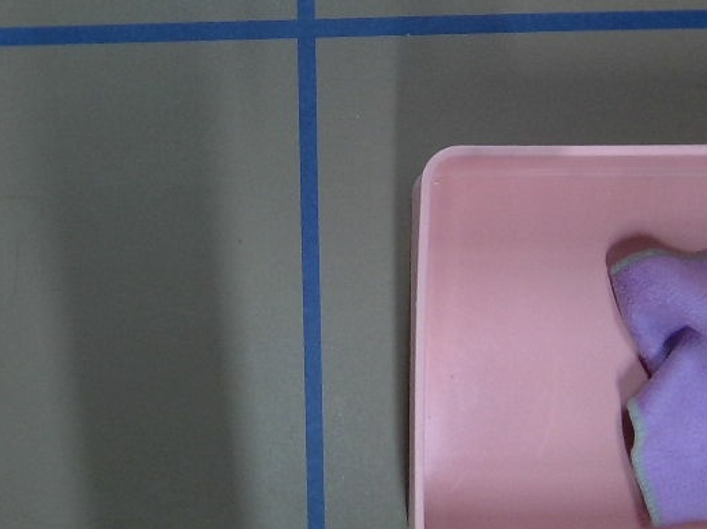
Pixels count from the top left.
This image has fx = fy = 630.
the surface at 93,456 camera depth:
372 mm
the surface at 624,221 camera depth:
359 mm
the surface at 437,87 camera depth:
349 mm
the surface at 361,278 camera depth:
362 mm
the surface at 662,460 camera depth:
362 mm
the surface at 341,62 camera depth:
345 mm
